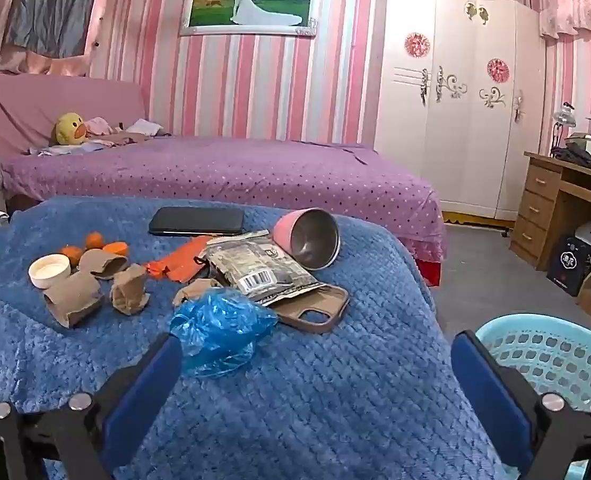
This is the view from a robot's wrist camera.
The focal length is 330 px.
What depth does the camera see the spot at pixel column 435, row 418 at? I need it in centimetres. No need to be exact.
20 cm
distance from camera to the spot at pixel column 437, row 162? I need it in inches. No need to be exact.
95 in
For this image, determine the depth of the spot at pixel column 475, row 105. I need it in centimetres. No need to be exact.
222 cm
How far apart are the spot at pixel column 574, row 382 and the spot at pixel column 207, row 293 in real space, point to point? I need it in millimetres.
461 mm
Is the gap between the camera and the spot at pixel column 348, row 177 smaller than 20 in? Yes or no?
no
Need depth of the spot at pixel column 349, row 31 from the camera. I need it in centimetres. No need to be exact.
260 cm
